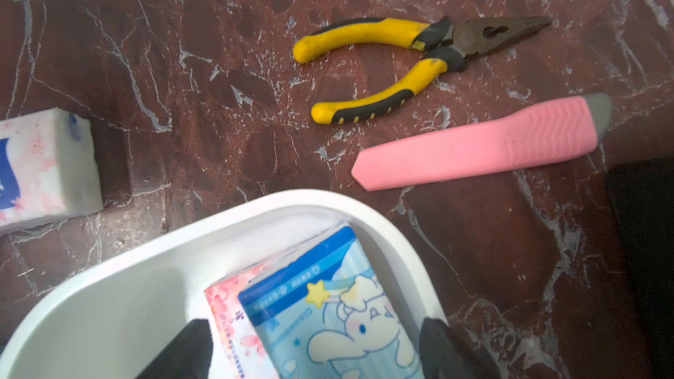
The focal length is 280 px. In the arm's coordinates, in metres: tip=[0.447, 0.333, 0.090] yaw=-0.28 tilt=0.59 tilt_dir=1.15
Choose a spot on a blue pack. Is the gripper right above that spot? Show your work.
Blue pack: at (337, 329)
Spot straight below the gripper: (313, 318)
Error right in the image ≈ 0.010 m
Error up in the image ≈ -0.005 m
Image right, in the arm's axes = (cos(yaw), sin(yaw)) = (cos(-0.28), sin(-0.28)) = (0.961, -0.276)
Image up, in the arm's axes = (-sin(yaw), cos(yaw)) = (0.276, 0.961)
Move = error right × image right + error up × image up = 0.010 × (0.961, -0.276) + (-0.005) × (0.276, 0.961) = (0.008, -0.008) m
Target = tip + move = (0.447, 0.333) + (0.008, -0.008) = (0.455, 0.325) m
Length of the move = √(0.008² + (-0.008)²) = 0.011 m
Lined up (within 0.02 m)? 0.011 < 0.02, so yes
